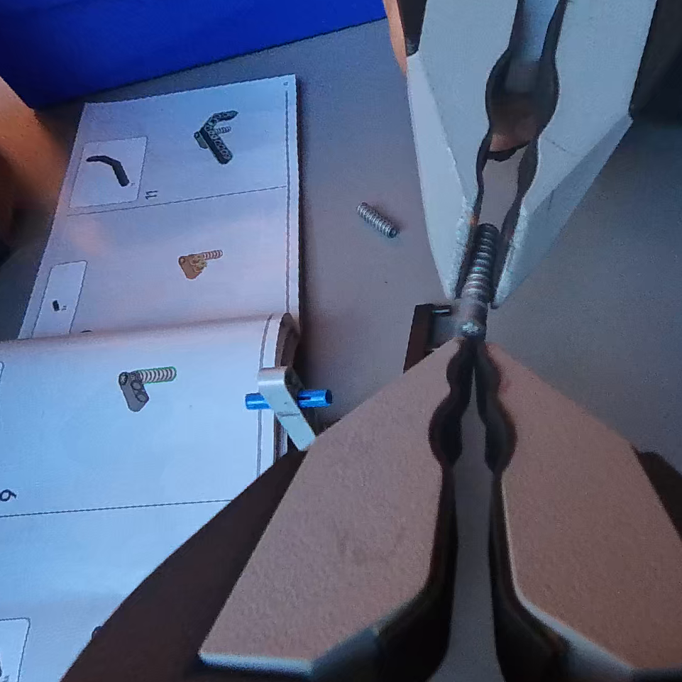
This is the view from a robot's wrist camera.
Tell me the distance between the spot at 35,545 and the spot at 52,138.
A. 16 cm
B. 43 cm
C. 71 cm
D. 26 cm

D.

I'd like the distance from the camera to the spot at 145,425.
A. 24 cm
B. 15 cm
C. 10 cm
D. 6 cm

A.

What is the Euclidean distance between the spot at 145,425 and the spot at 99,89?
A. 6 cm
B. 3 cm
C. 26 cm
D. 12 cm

C.

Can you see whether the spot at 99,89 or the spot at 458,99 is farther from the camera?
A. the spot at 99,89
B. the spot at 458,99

A.

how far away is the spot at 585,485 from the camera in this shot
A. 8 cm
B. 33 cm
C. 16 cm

A.

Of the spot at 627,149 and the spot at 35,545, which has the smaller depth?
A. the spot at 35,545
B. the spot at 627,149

A.

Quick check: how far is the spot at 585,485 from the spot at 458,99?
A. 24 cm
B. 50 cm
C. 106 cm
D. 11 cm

D.

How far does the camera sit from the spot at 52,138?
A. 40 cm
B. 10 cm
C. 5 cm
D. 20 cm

A.

